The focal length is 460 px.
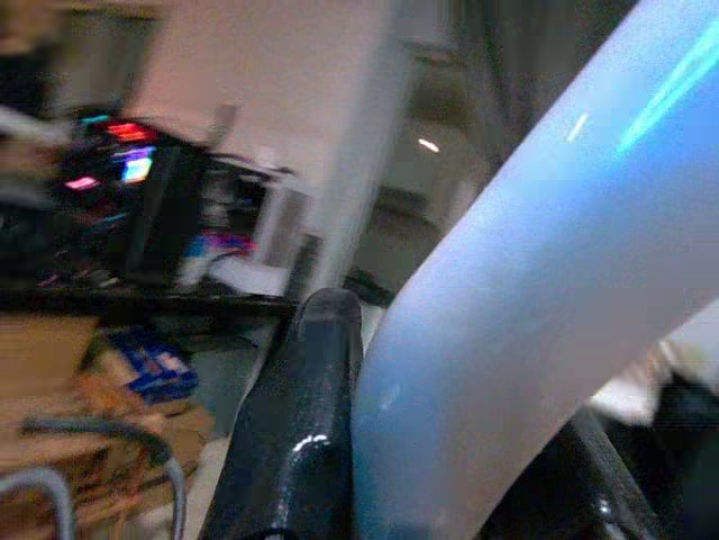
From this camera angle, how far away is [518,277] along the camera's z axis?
0.064 m

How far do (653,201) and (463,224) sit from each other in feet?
0.082

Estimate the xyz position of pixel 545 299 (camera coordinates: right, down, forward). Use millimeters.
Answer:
(26, 5, 63)

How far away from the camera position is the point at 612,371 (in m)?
0.067

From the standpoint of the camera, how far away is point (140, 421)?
911mm

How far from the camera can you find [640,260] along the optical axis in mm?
60

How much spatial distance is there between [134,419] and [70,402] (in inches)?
5.49

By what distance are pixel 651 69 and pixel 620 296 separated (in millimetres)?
30

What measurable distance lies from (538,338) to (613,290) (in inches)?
0.47

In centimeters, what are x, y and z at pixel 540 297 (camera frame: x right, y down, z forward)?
(2.5, 0.5, 6.3)

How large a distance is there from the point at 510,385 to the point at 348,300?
0.129ft

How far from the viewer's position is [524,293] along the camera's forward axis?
0.209 feet

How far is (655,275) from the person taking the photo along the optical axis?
61 millimetres

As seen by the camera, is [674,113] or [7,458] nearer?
[674,113]

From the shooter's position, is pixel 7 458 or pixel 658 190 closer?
pixel 658 190

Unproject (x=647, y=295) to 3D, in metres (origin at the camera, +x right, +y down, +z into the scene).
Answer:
(0.039, 0.004, 0.062)

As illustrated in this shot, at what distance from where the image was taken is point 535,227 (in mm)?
63

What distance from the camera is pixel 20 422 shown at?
846 millimetres

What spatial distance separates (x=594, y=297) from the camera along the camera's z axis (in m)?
0.063

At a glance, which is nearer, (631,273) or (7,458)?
(631,273)

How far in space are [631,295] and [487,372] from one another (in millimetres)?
22
